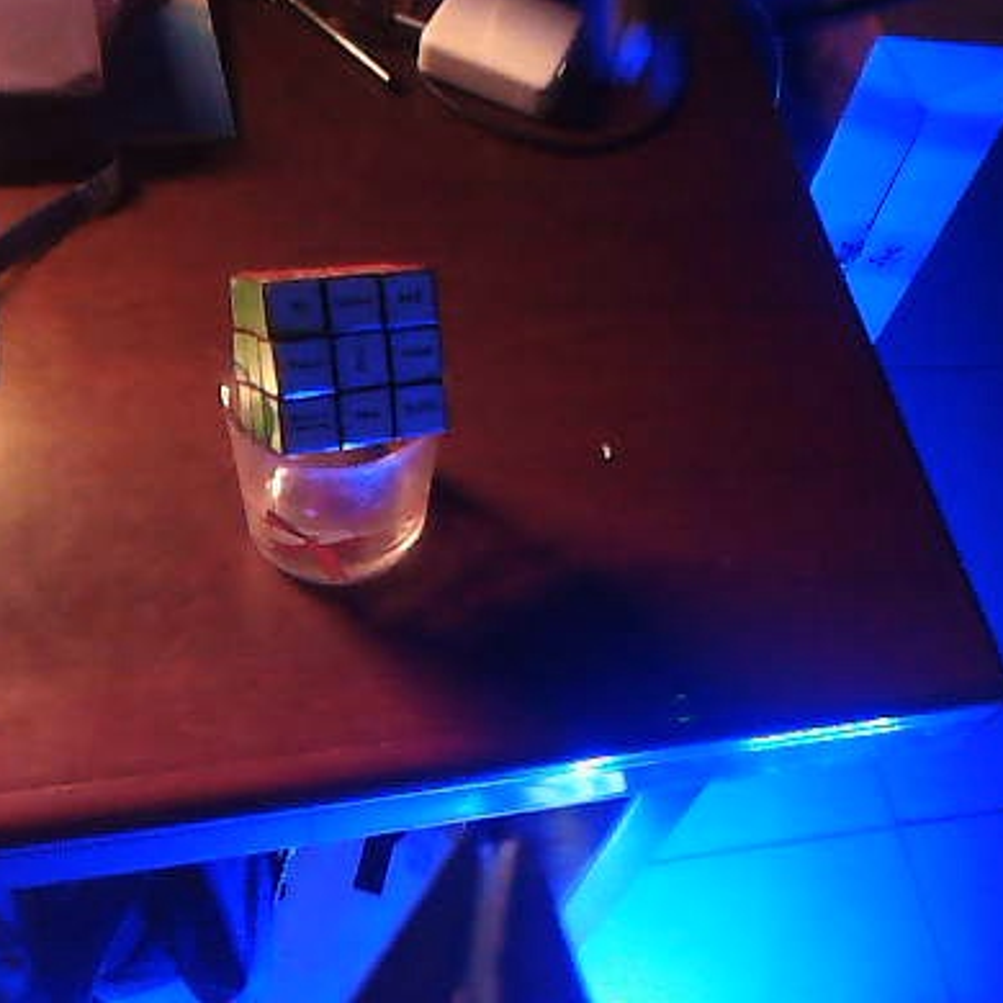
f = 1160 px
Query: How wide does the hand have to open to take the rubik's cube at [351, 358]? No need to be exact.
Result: 72 mm
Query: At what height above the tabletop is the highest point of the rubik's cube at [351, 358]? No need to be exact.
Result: 151 mm
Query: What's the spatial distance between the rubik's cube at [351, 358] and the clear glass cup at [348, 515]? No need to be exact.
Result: 78 mm
